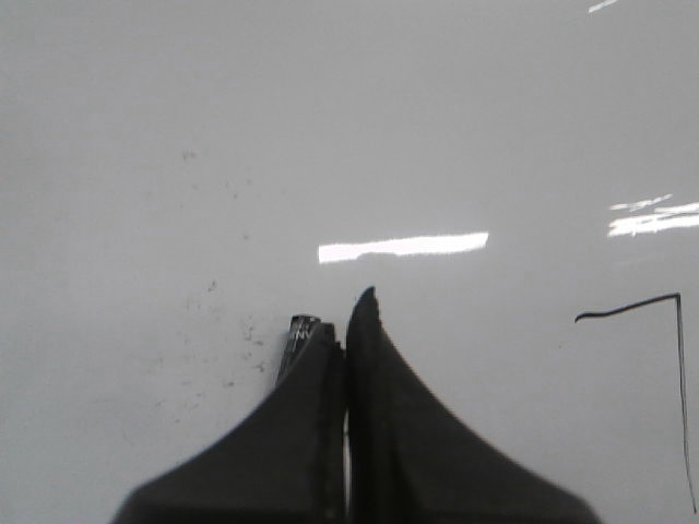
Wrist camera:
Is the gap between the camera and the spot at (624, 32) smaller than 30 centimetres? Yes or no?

No.

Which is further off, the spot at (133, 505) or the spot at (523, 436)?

The spot at (523, 436).

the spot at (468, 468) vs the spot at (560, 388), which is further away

The spot at (560, 388).

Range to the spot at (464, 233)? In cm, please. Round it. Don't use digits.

Forty centimetres.

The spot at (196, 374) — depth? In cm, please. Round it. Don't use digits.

Thirty-seven centimetres.

